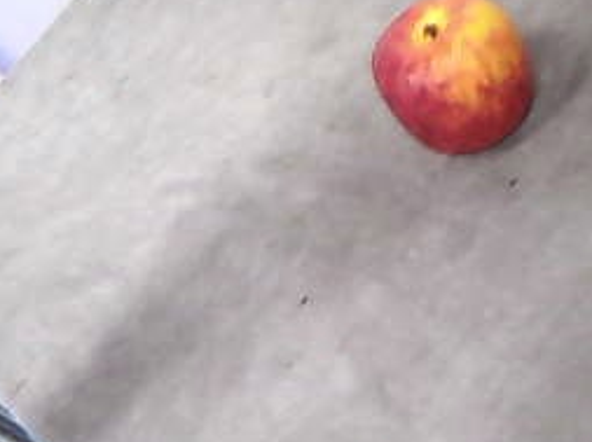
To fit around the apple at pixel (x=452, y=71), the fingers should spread 6.7 cm.
